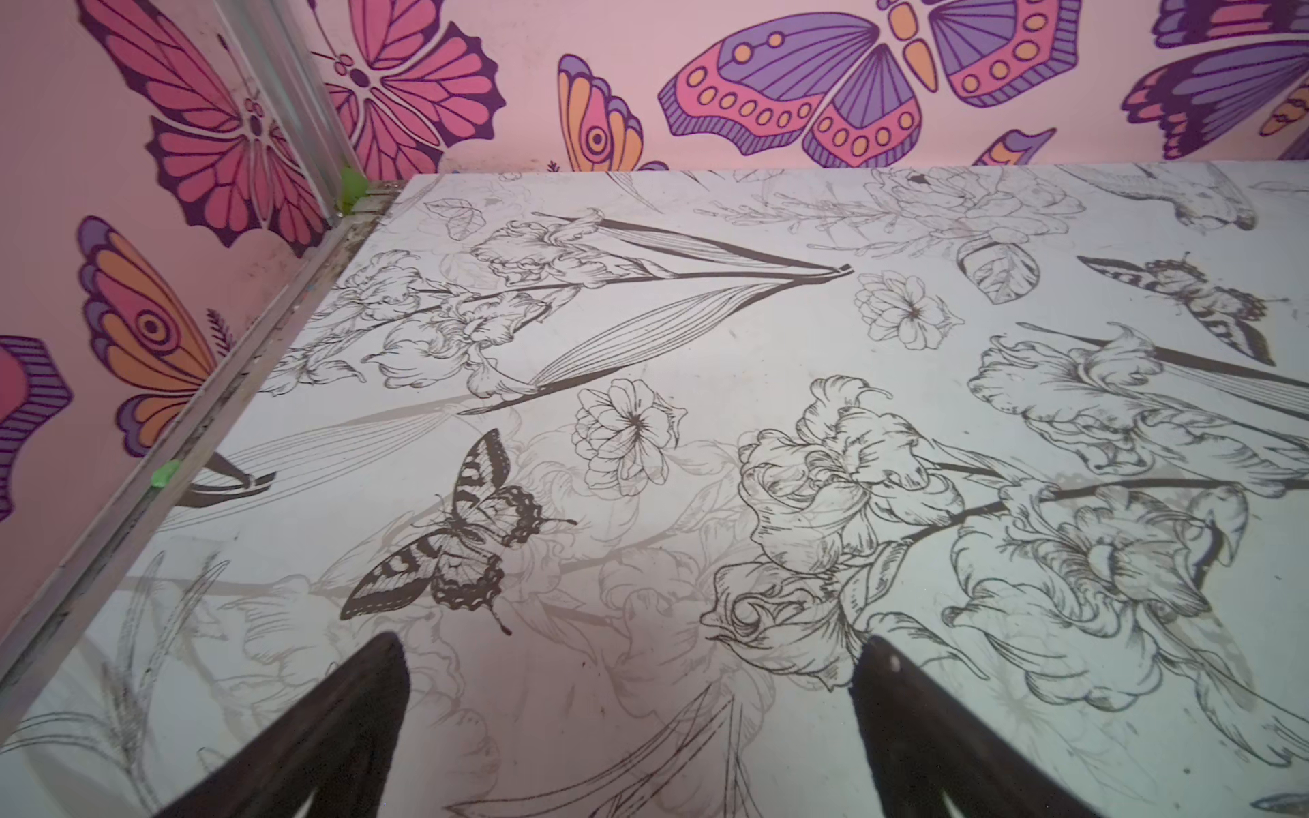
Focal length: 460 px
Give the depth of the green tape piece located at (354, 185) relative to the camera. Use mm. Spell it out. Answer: four hundred twenty-one millimetres
